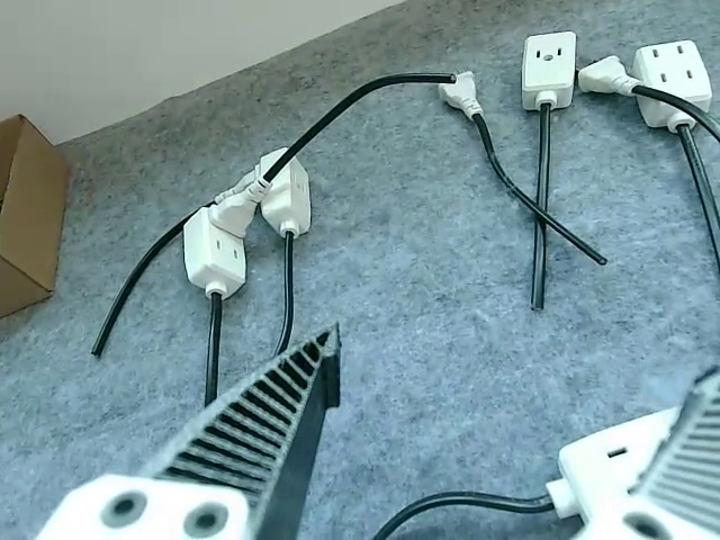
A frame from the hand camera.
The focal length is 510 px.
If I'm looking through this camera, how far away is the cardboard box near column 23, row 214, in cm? The camera is 32.8 cm from the cardboard box near column 23, row 214.
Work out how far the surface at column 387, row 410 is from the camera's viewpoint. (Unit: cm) About 22.1 cm.
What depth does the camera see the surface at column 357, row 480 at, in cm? Roughly 20.8 cm from the viewpoint.
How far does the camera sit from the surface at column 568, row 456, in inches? I'd estimate 7.0 in.
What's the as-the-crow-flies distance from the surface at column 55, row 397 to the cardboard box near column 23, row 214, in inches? 5.0 in
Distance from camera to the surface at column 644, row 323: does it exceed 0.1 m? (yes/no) yes
